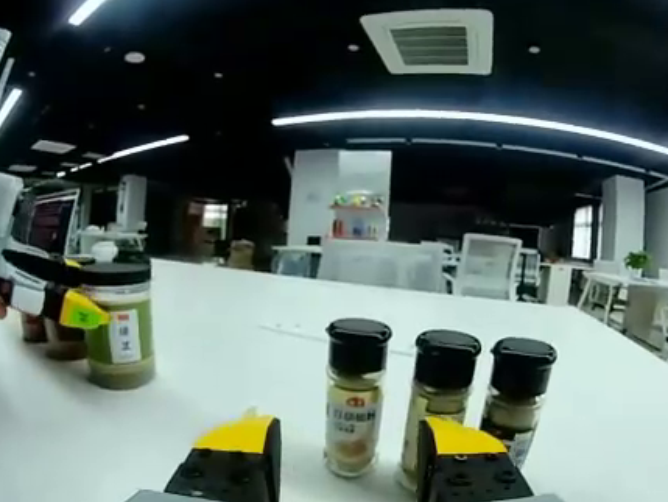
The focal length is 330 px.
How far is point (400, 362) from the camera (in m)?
0.433
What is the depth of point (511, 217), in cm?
489.7
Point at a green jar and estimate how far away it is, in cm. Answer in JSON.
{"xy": [120, 346], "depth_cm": 26.4}
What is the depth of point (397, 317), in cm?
69.4
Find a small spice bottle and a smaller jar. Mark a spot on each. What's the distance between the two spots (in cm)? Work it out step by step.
Small spice bottle: at (360, 342), depth ≈ 19.4 cm
Smaller jar: at (446, 351), depth ≈ 17.4 cm
Difference in the image plane ≈ 4.8 cm
Depth difference = 19.4 − 17.4 = 2.0 cm
Total distance = √(difference in the image plane² + depth difference²) = √(4.8² + 2.0²) = 5.2 cm
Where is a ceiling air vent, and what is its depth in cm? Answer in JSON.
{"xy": [450, 39], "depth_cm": 197.1}
